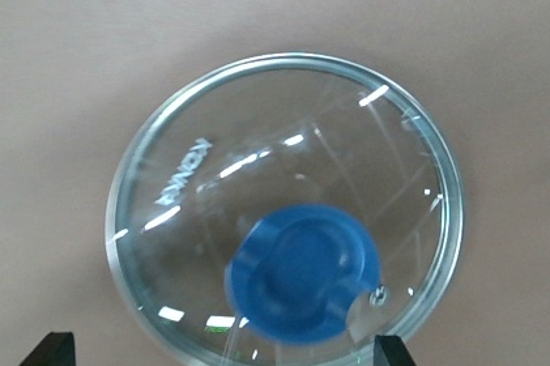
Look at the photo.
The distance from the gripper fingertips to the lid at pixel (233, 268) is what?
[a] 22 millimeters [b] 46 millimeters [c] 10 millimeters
[b] 46 millimeters
